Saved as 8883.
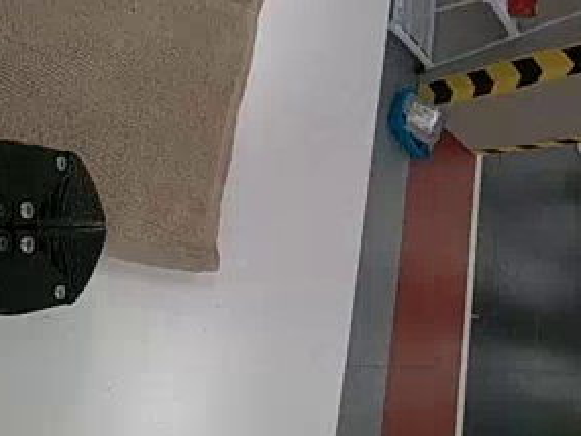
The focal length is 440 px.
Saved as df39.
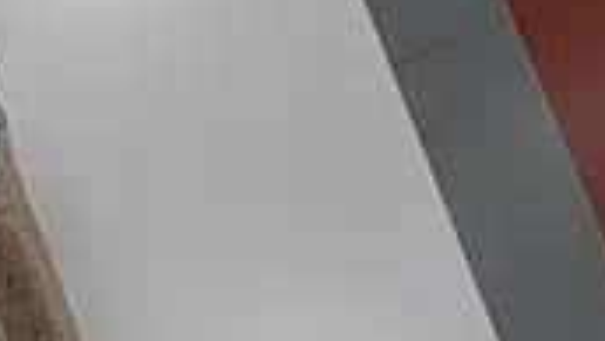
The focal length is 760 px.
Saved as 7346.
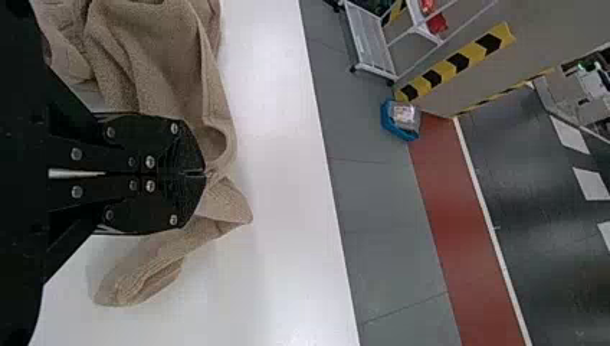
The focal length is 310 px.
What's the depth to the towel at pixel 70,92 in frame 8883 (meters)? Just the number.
0.22
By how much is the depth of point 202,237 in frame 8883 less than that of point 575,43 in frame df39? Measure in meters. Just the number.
1.96
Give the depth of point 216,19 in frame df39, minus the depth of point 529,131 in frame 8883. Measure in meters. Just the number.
-2.13
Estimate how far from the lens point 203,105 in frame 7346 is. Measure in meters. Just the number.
0.32
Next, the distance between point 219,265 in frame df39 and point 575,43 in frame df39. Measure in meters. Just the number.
2.12
